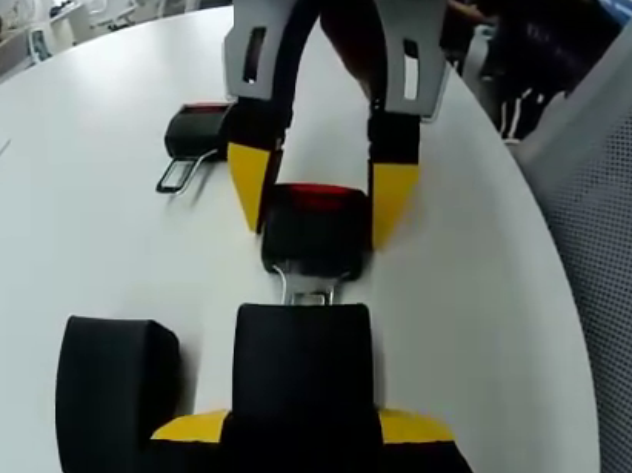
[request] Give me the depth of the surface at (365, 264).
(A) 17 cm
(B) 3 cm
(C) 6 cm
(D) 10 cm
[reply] A
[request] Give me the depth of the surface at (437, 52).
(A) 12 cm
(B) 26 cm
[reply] A
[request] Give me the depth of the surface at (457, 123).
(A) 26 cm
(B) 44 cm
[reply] A
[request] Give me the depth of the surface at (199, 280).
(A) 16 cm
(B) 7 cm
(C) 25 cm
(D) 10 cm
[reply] A
